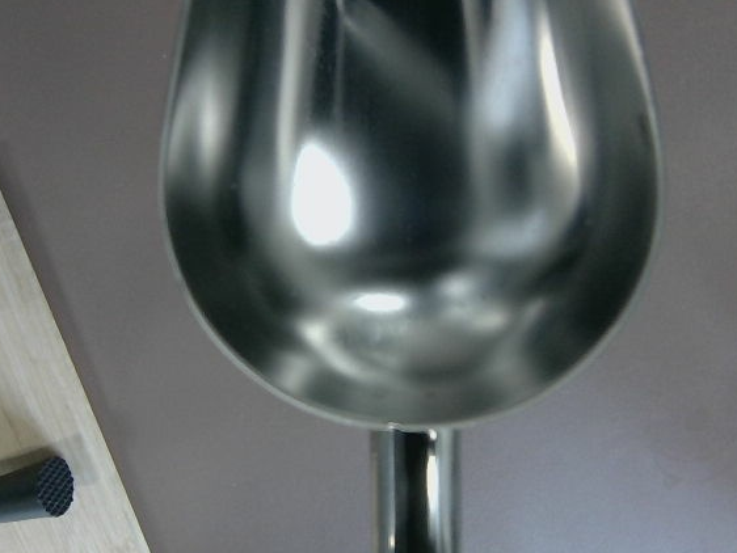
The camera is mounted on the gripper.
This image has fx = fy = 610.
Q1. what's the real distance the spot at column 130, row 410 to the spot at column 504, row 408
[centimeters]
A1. 25.5 centimeters or so.

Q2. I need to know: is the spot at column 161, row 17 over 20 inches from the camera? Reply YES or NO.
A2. NO

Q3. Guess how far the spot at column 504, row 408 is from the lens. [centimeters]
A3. I'd estimate 17.3 centimeters.

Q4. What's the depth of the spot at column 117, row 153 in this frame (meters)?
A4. The spot at column 117, row 153 sits about 0.310 meters away.

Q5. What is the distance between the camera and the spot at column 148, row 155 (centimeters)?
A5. Its depth is about 31.1 centimeters.

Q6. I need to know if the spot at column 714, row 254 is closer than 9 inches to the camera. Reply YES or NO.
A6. NO

